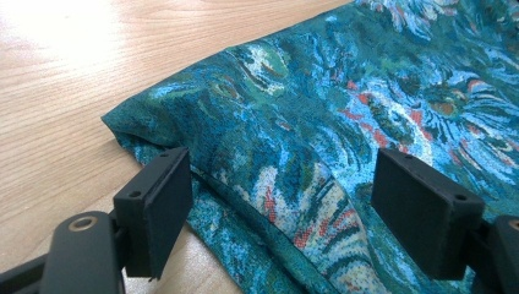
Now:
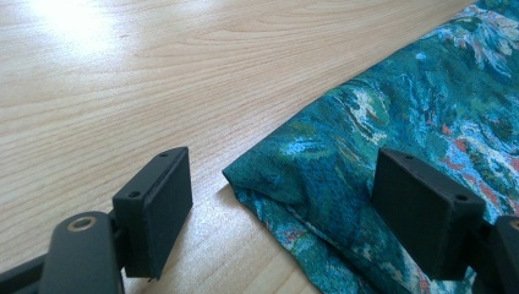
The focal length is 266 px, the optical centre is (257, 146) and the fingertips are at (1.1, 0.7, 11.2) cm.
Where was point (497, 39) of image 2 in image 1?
[422, 4]
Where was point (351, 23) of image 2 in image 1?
[298, 0]
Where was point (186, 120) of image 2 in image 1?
[120, 87]
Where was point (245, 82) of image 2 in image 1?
[181, 54]
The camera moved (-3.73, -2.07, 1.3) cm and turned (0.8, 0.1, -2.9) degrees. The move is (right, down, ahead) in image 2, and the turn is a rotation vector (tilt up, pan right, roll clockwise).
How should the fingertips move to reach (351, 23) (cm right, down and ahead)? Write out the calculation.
Same point in image 1: (298, 0)
Lens distortion: small
With the camera's turn undone = (298, 0) rotated by (-0.8, -0.1, 2.9) degrees = (304, 7)
Parallax in x = 304 - 351 = -47 px
Pixels from centre = 304 - 257 = 47 px
Depth = (focal length * move right - pixels from centre * move ahead) / parallax = (266 * (-3.73) - 47 * 1.3) / (-47) = (-992.18 - 61.1) / (-47) = -1053.28 / (-47) = 22.4 cm
Right of the camera = (x - centre x) * depth / focal length = (351 - 257) * 22.4 / 266 = 7.9 cm
Down from the camera = (y - centre y) * depth / focal length = (23 - 146) * 22.4 / 266 = -10.4 cm
Offset = (right, down, depth) - fingertips = (7.9, -10.4, 22.4) - (1.1, 0.7, 11.2) = (6.8, -11.1, 11.2) cm
Would the fingertips close on that exact spot? no
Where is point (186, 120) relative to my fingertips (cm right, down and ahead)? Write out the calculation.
Same point in image 1: (120, 87)
Lens distortion: small
With the camera's turn undone = (120, 87) rotated by (-0.8, -0.1, 2.9) degrees = (123, 84)
Parallax in x = 123 - 186 = -63 px
Pixels from centre = 123 - 257 = -134 px
Depth = (focal length * move right - pixels from centre * move ahead) / parallax = (266 * (-3.73) - (-134) * 1.3) / (-63) = (-992.18 - (-174.2)) / (-63) = -817.98 / (-63) = 13.0 cm
Right of the camera = (x - centre x) * depth / focal length = (186 - 257) * 13.0 / 266 = -3.5 cm
Down from the camera = (y - centre y) * depth / focal length = (120 - 146) * 13.0 / 266 = -1.3 cm
Offset = (right, down, depth) - fingertips = (-3.5, -1.3, 13.0) - (1.1, 0.7, 11.2) = (-4.6, -2.0, 1.8) cm
Would the fingertips close on that exact spot? no
